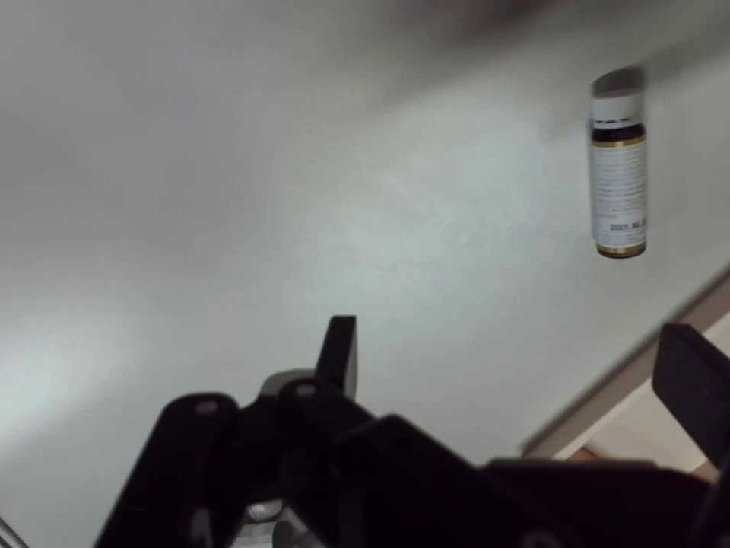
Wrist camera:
The camera is staying still. Which way should the loose white bottle at (x=618, y=195) move so it's centred from side to side in the photo? left
Is the loose white bottle at (x=618, y=195) too wide to fit between the fingers when they open to 0.06 m? Reply YES or NO. NO
